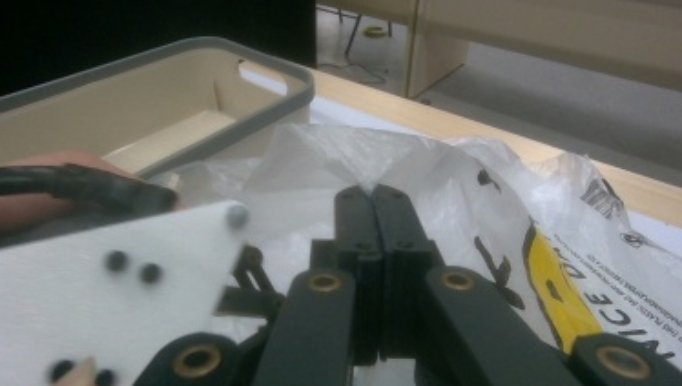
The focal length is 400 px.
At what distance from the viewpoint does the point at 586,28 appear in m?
1.347

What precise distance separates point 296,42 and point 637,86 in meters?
1.773

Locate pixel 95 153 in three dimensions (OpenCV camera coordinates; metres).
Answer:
(-0.260, -0.042, 0.413)

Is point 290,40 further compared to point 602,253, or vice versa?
point 290,40

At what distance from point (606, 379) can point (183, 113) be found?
491mm

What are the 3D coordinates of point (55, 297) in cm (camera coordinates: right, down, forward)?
(-6.6, 2.4, 8.9)

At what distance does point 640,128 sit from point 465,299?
2.152 meters

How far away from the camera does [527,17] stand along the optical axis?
143.1cm

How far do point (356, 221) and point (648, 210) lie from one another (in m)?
0.421

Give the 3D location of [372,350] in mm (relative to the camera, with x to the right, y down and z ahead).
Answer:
(6, 32, 80)

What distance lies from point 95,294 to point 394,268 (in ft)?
0.244

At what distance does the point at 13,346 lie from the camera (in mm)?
80

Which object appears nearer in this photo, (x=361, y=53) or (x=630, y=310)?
(x=630, y=310)

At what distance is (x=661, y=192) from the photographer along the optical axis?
0.410 m

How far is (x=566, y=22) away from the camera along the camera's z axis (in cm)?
137.0

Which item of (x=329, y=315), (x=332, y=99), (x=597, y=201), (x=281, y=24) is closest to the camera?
(x=329, y=315)

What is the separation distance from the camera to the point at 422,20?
1.681 m

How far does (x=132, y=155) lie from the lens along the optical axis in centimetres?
42.1

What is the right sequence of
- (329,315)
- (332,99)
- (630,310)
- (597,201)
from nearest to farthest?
(329,315) < (630,310) < (597,201) < (332,99)

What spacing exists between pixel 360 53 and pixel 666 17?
1.427 metres

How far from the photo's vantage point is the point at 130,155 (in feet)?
1.383

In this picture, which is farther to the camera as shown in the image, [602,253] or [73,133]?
[73,133]

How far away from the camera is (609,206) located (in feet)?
1.022
